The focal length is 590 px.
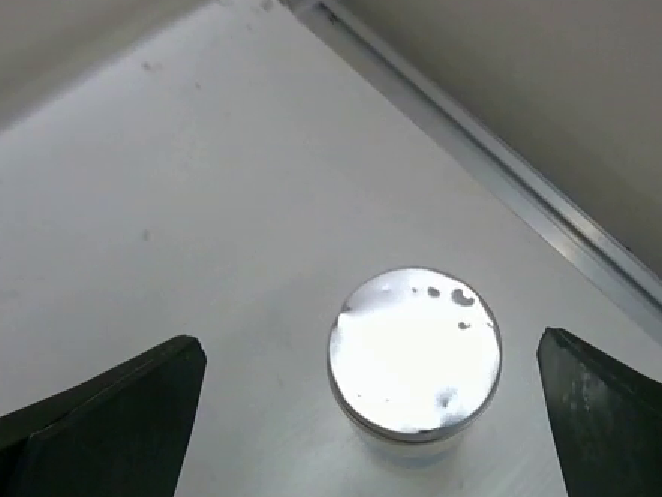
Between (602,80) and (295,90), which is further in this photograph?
(295,90)

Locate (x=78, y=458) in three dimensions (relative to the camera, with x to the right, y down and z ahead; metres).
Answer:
(-0.039, 0.033, 0.093)

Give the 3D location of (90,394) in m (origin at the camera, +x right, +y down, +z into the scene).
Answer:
(-0.042, 0.026, 0.106)

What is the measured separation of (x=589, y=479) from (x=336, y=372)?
9.4 centimetres

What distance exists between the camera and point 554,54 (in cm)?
34.6

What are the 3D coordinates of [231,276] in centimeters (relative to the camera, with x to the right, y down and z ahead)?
(-6.1, 1.8, 37.4)

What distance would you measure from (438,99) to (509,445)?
24.7 cm

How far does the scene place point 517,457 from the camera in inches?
12.15

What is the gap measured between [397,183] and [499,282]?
0.094 meters

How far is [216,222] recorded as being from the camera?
0.393 metres

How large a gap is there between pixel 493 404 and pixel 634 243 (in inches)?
6.19

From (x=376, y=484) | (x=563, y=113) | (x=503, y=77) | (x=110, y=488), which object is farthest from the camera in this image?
(x=503, y=77)

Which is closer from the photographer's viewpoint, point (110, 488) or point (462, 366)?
point (110, 488)

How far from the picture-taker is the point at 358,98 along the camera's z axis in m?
0.426

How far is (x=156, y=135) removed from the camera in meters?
0.429

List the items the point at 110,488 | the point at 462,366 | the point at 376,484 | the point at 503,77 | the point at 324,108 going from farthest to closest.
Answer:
the point at 324,108 > the point at 503,77 > the point at 376,484 > the point at 462,366 > the point at 110,488

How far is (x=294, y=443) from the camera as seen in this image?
1.069 feet

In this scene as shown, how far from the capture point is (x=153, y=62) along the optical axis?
462 millimetres

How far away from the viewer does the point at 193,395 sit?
0.145 metres

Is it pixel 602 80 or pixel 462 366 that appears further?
pixel 602 80

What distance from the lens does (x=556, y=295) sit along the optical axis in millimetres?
345

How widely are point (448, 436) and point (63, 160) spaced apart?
352 mm

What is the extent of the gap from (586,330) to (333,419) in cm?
15.7
